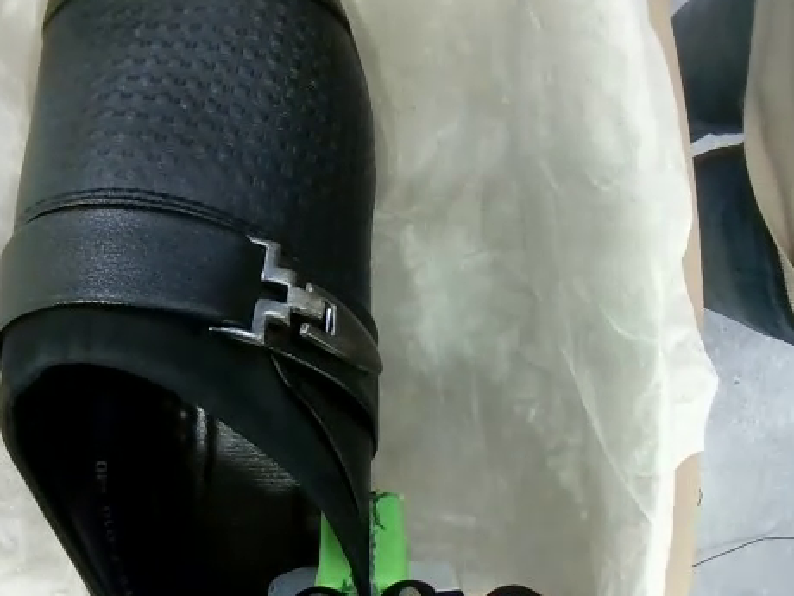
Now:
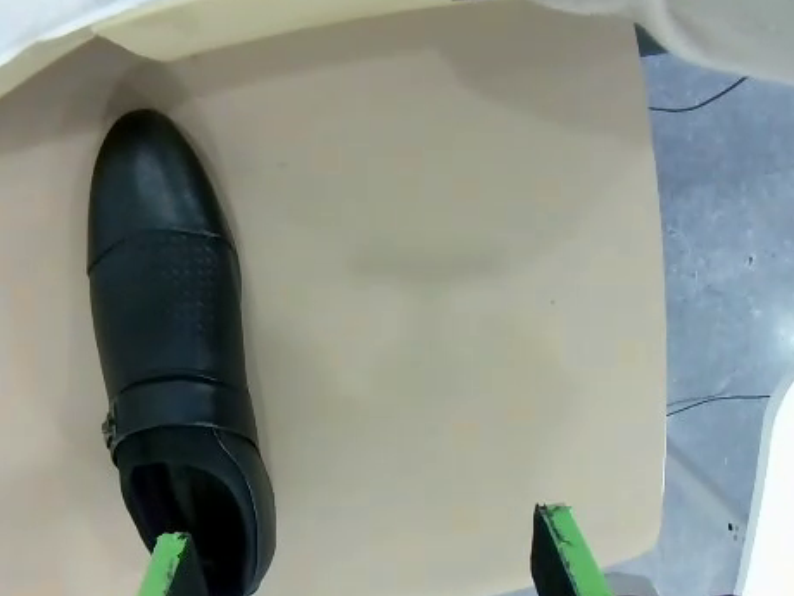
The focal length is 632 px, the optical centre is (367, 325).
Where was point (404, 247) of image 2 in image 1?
out of view
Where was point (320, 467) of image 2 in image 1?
out of view
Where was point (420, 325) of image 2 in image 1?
out of view
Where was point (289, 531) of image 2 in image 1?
out of view
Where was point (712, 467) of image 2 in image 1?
out of view
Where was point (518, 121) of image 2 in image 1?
out of view
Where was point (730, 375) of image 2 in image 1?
[780, 515]
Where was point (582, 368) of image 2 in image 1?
out of view
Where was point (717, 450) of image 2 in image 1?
[758, 583]
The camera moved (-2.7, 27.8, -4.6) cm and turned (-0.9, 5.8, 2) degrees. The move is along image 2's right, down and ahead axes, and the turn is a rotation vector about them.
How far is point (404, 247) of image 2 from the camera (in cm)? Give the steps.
In image 1: out of view, so can't triangulate
Depth: about 36.1 cm
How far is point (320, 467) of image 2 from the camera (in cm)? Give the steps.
In image 1: out of view, so can't triangulate
Depth: about 39.6 cm
